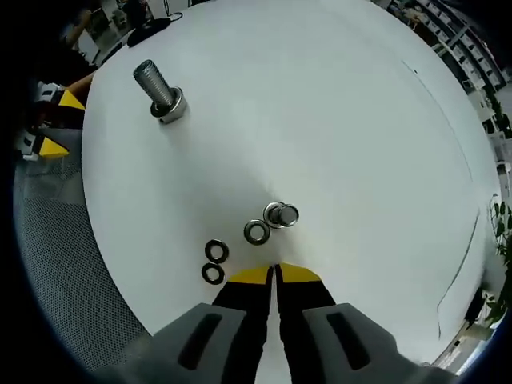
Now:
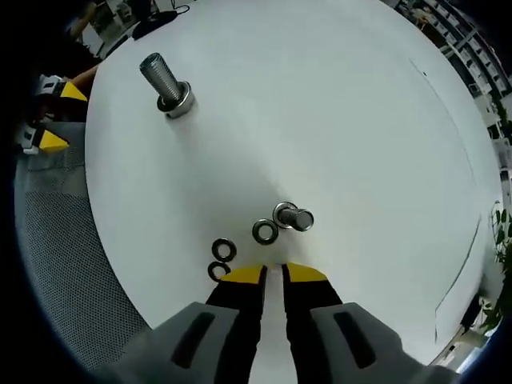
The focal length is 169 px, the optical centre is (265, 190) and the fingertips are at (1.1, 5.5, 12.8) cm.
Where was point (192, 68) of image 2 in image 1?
[186, 73]
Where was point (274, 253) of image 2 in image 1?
[266, 254]
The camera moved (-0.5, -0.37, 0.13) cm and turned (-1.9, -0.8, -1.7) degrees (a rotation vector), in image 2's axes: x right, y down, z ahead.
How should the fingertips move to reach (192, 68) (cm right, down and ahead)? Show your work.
Same point in image 1: (186, 73)
Lens distortion: too large to triangulate
Depth by eye ≈ 14.2 cm
Right of the camera ≈ -8.3 cm
Down from the camera ≈ -14.0 cm
From the fingertips = (right, down, depth) - fingertips = (-8.3, -14.0, 14.2) - (1.1, 5.5, 12.8) = (-9.4, -19.5, 1.4) cm
Between the fingers? no
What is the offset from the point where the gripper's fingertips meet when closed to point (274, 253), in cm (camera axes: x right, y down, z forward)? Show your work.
Same point in image 1: (266, 254)
Lens distortion: small
Corrected for the turn = (266, 254) rotated by (1.9, 0.8, 1.7) degrees = (267, 248)
Shift in x = 267 - 274 = -7 px, too small to triangulate
Depth by eye ≈ 12.2 cm
Right of the camera ≈ 0.7 cm
Down from the camera ≈ 4.8 cm
From the fingertips = (right, down, depth) - fingertips = (0.7, 4.8, 12.2) - (1.1, 5.5, 12.8) = (-0.4, -0.7, -0.6) cm
Between the fingers? yes
